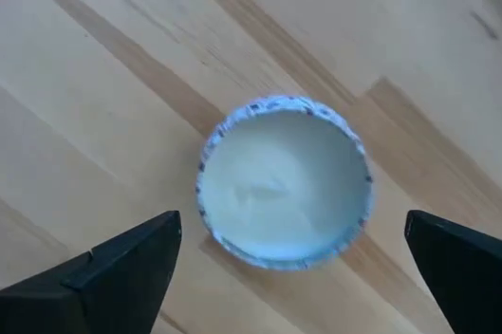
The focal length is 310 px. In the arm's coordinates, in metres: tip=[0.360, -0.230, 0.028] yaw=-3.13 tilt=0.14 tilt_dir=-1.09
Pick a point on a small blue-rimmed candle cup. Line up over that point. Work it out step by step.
Small blue-rimmed candle cup: pixel (284, 179)
Where the gripper would land: (299, 214)
Gap right in the picture ≈ -0.006 m
Gap up in the picture ≈ 0.013 m
Picture right, in the arm's axes = (cos(yaw), sin(yaw)) = (cos(-3.13), sin(-3.13)) = (-1.000, -0.012)
Picture up, in the arm's axes = (-sin(yaw), cos(yaw)) = (0.012, -1.000)
Move = gap right * picture right + gap up * picture up = -0.006 * (-1.000, -0.012) + 0.013 * (0.012, -1.000) = (0.006, -0.013) m
New position = tip + move = (0.360, -0.230) + (0.006, -0.013) = (0.366, -0.243) m
Length of the move = sqrt(0.006^2 + (-0.013)^2) = 0.014 m
Lined up before the move (within 0.02 m)? 0.014 < 0.02, so yes
